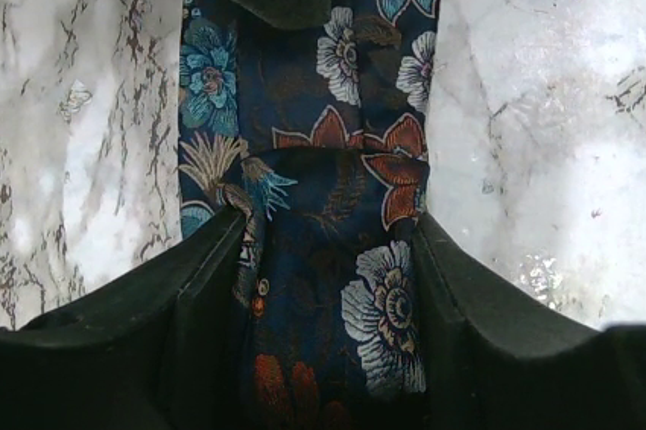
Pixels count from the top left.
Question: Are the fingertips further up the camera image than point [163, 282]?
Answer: yes

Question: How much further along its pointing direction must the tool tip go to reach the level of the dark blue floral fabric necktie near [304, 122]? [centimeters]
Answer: 1.8cm

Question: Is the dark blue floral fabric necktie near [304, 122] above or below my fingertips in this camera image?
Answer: above

